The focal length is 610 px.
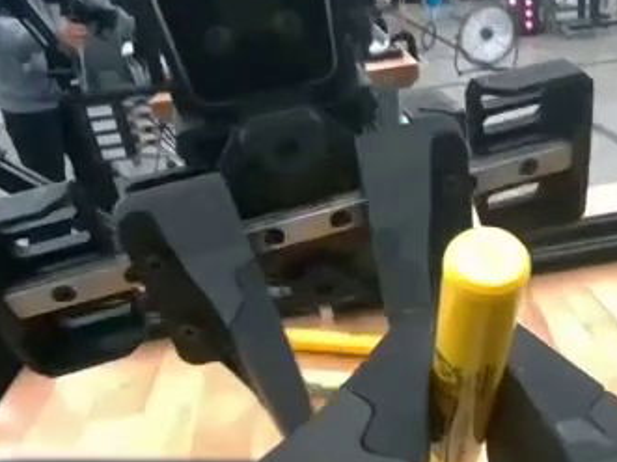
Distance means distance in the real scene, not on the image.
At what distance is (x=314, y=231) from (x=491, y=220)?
65 millimetres

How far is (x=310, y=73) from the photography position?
0.191 m

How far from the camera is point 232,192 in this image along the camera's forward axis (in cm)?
18.9

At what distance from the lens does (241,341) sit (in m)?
0.158

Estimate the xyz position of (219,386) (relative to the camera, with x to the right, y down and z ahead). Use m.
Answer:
(-0.079, 0.140, 0.554)

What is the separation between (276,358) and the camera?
0.154 meters

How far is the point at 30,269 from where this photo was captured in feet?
0.617

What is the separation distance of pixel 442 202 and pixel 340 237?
37mm

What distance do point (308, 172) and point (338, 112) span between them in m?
0.023

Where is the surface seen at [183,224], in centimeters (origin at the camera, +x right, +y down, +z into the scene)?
(-3.4, -0.2, 17.4)

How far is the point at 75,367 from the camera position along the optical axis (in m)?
0.203

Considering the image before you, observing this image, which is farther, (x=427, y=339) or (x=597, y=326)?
(x=597, y=326)

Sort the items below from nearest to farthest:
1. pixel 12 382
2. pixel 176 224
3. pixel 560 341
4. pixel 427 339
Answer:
1. pixel 427 339
2. pixel 176 224
3. pixel 560 341
4. pixel 12 382

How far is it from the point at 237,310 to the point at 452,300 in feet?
0.315

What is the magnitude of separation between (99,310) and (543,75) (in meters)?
0.161

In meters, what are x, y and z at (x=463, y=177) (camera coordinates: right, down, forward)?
(0.046, -0.016, 0.176)

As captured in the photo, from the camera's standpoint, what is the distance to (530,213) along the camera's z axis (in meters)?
0.204

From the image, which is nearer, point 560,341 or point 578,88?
point 578,88

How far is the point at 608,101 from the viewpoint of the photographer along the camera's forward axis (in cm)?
360.4

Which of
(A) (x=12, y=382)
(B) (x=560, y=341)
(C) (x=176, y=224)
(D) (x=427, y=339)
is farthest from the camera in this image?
(A) (x=12, y=382)

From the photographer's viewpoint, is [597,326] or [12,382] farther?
[12,382]

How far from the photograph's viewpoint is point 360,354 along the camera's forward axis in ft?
1.795

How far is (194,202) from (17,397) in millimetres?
516
